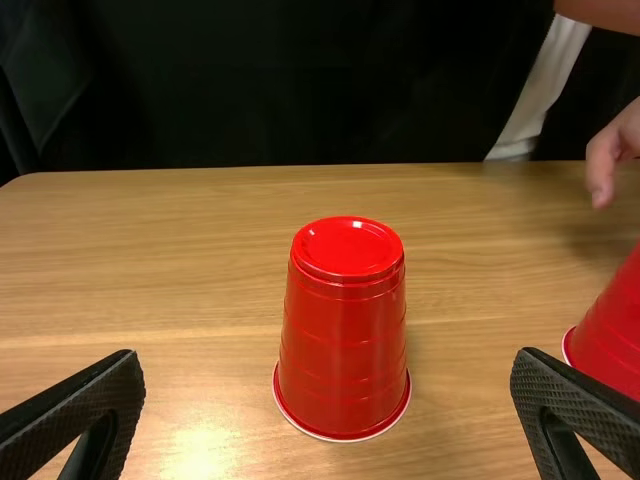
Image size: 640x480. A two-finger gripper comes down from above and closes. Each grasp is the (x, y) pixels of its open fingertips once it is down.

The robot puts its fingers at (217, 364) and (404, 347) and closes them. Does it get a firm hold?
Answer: No

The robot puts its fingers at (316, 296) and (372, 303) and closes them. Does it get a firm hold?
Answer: No

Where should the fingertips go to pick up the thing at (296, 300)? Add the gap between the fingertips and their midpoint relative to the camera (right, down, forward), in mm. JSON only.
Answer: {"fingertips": [[268, 295], [421, 305]], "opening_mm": 86, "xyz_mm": [11, 35, 220]}

